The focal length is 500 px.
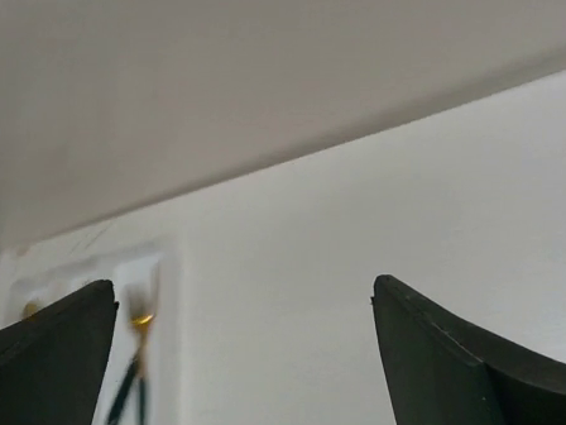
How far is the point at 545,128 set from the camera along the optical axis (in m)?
0.474

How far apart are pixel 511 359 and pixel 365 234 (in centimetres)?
42.5

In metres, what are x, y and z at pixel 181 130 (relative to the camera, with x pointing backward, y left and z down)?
(-0.541, 0.111, -0.088)

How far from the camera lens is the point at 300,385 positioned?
46.9cm

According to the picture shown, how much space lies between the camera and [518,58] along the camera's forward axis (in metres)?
0.478

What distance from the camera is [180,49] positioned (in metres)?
0.440

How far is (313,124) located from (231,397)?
0.299m

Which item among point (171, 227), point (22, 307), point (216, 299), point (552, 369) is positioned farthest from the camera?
point (22, 307)

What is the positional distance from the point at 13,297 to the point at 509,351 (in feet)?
2.520

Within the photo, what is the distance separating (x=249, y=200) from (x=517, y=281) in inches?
11.73

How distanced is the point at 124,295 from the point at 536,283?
0.451 meters

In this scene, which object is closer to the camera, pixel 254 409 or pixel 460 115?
pixel 254 409

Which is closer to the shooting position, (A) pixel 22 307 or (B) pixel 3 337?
(B) pixel 3 337

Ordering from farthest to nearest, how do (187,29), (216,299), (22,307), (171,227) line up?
(22,307) > (171,227) > (216,299) > (187,29)

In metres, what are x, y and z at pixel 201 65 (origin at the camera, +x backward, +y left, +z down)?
(-0.457, 0.075, -0.135)

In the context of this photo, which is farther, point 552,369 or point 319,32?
point 319,32

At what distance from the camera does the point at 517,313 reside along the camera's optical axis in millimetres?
416

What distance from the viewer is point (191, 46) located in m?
0.436

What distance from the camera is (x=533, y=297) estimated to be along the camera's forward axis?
0.416 metres

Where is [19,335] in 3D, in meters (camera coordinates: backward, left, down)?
(-0.096, 0.052, 0.024)

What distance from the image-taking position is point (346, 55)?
0.461 metres

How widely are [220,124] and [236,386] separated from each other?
0.273 metres

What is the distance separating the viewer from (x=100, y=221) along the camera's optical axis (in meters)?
0.697
